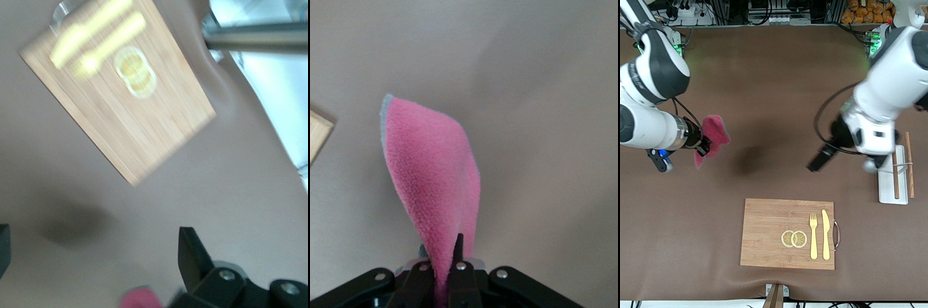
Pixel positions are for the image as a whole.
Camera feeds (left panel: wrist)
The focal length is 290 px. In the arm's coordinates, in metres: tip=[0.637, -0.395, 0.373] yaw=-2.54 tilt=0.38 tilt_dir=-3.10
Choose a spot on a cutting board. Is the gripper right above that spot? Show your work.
Cutting board: at (118, 79)
Spot straight below the gripper: (37, 113)
Gap right in the image ≈ 0.146 m
Gap up in the image ≈ 0.052 m
Image right, in the arm's axes = (cos(yaw), sin(yaw)) = (cos(-2.54), sin(-2.54)) = (-0.824, -0.566)
Image up, in the arm's axes = (-sin(yaw), cos(yaw)) = (0.566, -0.824)
Move = gap right * image right + gap up * image up = 0.146 * (-0.824, -0.566) + 0.052 * (0.566, -0.824) = (-0.091, -0.125) m
Target = tip + move = (0.637, -0.395) + (-0.091, -0.125) = (0.546, -0.520) m
Length of the move = sqrt((-0.091)^2 + (-0.125)^2) = 0.155 m
Lined up (within 0.02 m)? 0.155 >= 0.02, so no
